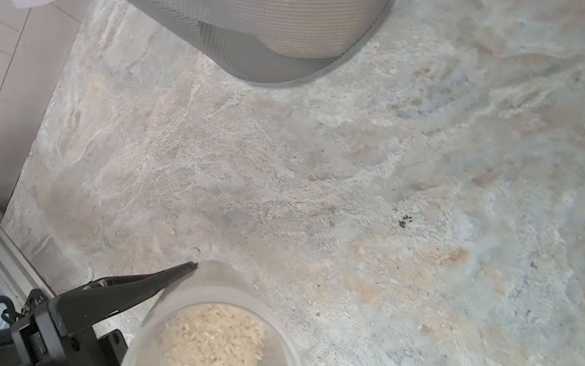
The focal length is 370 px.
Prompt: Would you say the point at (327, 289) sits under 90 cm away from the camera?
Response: yes

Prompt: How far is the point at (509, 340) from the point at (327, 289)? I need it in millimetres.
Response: 137 mm

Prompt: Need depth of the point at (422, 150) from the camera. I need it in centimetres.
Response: It's roughly 36.9 cm from the lens.

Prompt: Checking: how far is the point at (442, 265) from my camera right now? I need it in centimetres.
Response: Around 35.4 cm.

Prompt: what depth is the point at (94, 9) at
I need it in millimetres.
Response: That's 526 mm.

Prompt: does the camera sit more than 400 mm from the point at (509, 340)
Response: no

